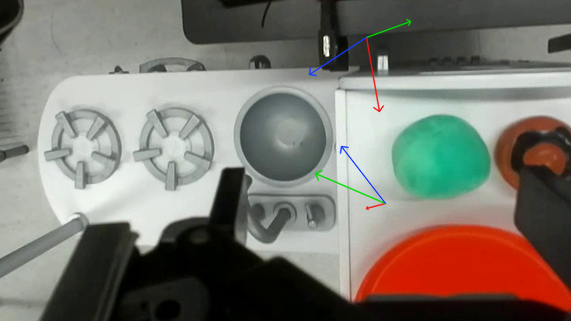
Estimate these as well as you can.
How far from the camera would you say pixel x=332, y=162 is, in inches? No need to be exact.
The camera is separated from pixel x=332, y=162 by 32 inches.
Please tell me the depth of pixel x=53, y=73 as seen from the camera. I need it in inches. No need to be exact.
Pixel x=53, y=73 appears at a camera distance of 55 inches.
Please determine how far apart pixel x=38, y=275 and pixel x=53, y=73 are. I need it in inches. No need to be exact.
Pixel x=53, y=73 lies at a distance from pixel x=38, y=275 of about 24 inches.
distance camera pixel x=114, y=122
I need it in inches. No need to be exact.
Pixel x=114, y=122 sits 35 inches from the camera.
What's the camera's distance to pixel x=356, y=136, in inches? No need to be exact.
Seen from the camera, pixel x=356, y=136 lies at a depth of 16 inches.
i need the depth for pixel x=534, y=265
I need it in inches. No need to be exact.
Pixel x=534, y=265 sits 15 inches from the camera.
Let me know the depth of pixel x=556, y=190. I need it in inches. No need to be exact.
The z-distance from the camera to pixel x=556, y=190 is 6 inches.
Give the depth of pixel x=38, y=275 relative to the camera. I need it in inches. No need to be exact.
Pixel x=38, y=275 lies at roughly 60 inches from the camera.
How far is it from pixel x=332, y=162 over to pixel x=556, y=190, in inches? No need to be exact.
Pixel x=332, y=162 and pixel x=556, y=190 sit about 26 inches from each other.
